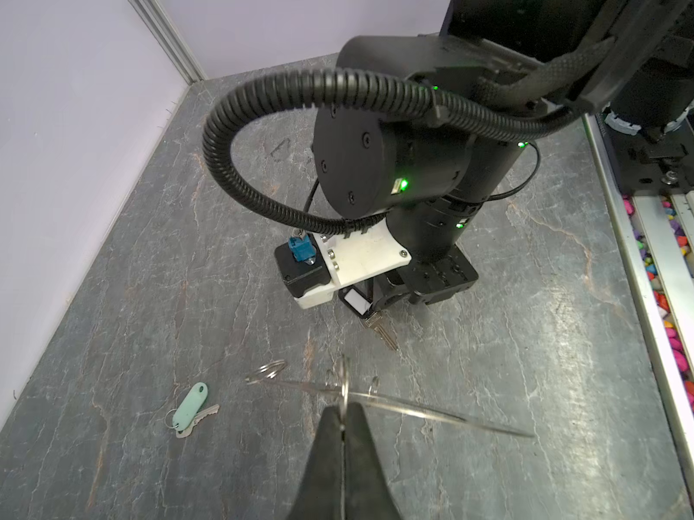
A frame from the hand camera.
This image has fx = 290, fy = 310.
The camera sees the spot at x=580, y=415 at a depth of 24.3 cm.
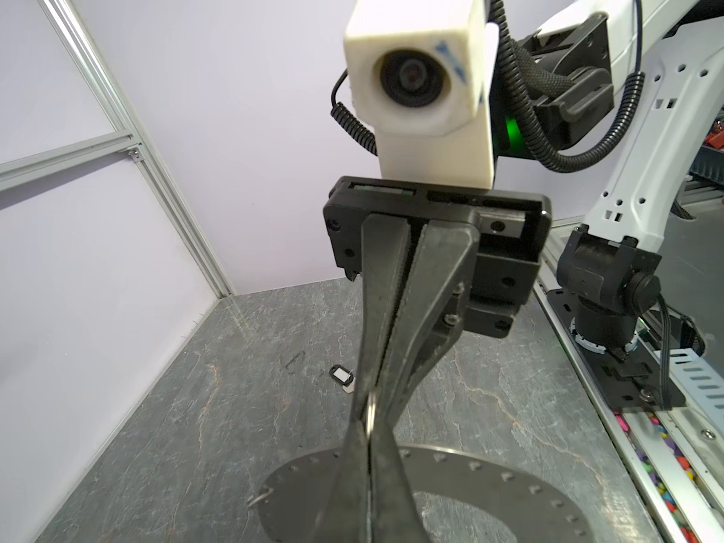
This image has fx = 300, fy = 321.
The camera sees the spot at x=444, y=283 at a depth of 11.2 cm.
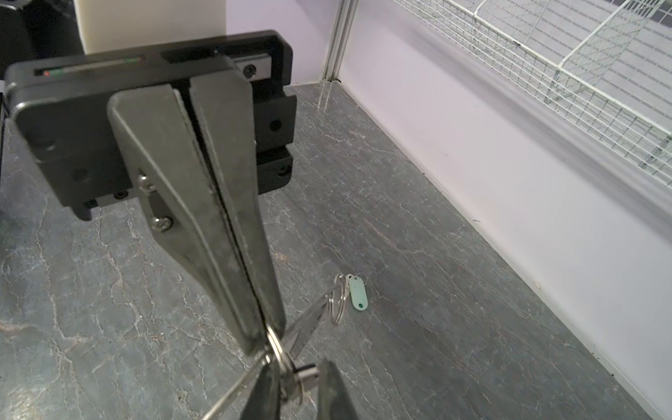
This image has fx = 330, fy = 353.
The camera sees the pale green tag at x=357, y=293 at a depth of 48.2 cm.
